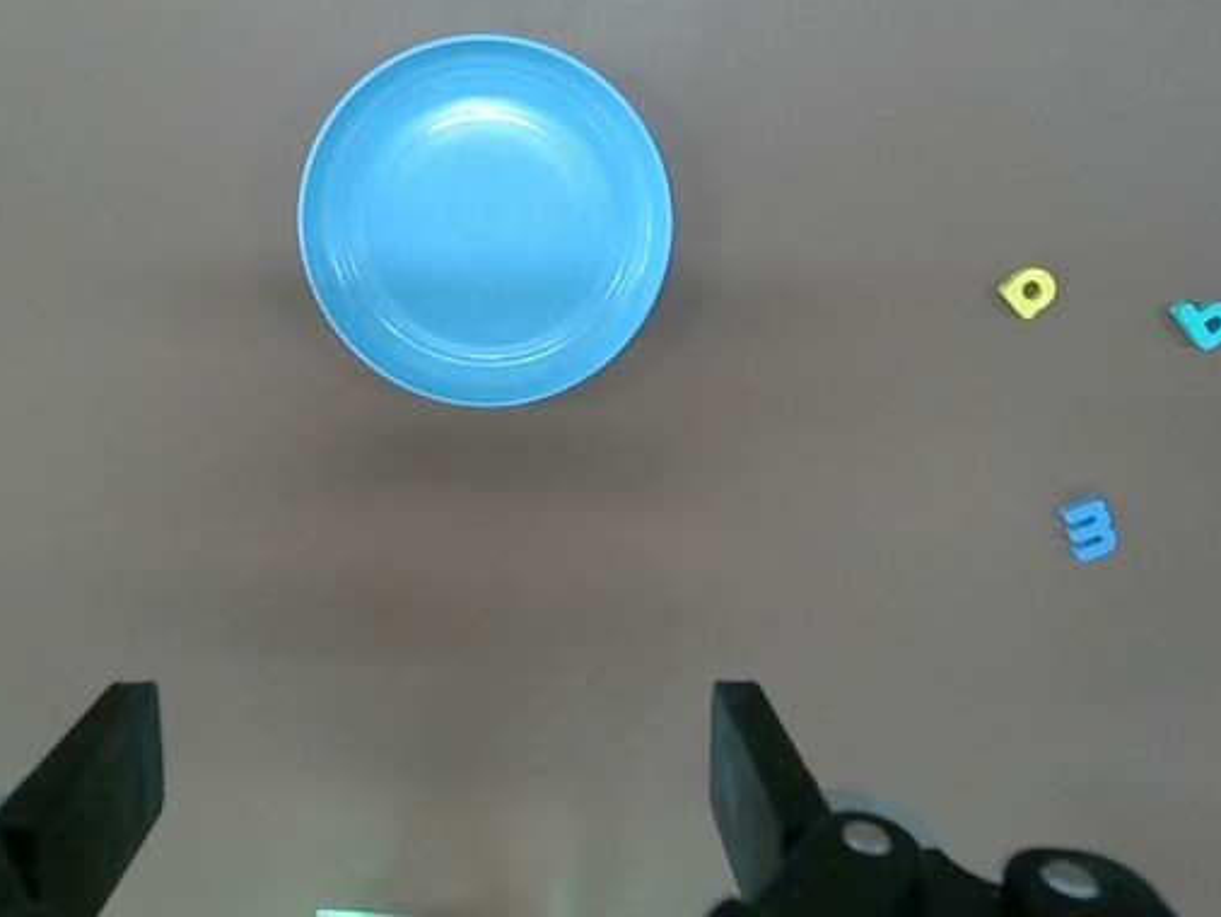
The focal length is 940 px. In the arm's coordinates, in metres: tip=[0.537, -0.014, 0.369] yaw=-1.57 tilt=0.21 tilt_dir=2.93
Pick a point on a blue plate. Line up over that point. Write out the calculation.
Blue plate: pixel (486, 206)
Spot straight below the gripper: (506, 265)
Gap right in the image: about -0.011 m
Gap up in the image: about 0.033 m
Image right, in the arm's axes = (cos(yaw), sin(yaw)) = (cos(-1.57), sin(-1.57)) = (0.001, -1.000)
Image up, in the arm's axes = (-sin(yaw), cos(yaw)) = (1.000, 0.001)
Move = gap right * image right + gap up * image up = -0.011 * (0.001, -1.000) + 0.033 * (1.000, 0.001) = (0.033, 0.011) m
Target = tip + move = (0.537, -0.014) + (0.033, 0.011) = (0.570, -0.003) m
Distance to move = sqrt(0.033^2 + 0.011^2) = 0.035 m
Lined up before the move (within 0.02 m)? 0.035 >= 0.02, so no
